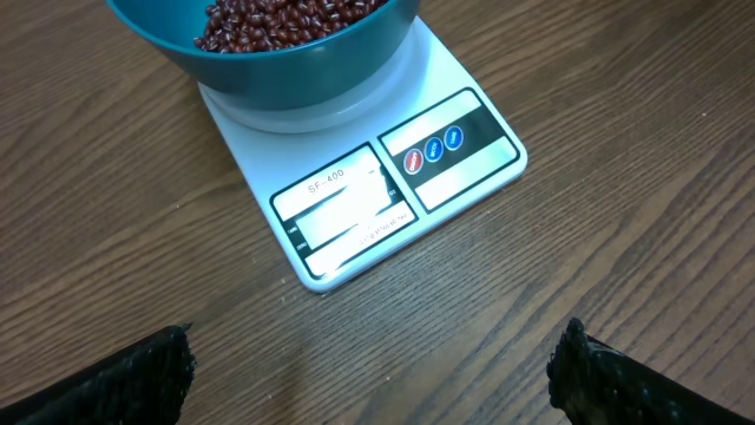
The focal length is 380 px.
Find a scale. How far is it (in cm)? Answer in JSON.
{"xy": [368, 164], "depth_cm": 22.6}
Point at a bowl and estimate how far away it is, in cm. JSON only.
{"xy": [289, 78], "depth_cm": 17.2}
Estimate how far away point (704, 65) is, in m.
0.258
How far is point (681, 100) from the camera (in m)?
0.250
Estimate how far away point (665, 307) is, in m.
0.207
